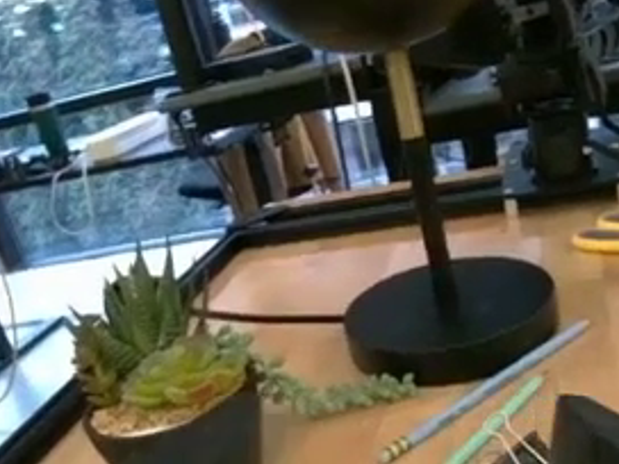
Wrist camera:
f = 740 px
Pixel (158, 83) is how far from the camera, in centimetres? 358.7
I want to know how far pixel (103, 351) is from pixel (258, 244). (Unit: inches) 16.9
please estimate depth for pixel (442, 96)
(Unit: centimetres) 105.2
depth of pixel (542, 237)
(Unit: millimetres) 658
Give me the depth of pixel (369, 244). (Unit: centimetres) 76.1
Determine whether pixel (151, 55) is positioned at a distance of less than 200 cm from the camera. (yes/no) No.
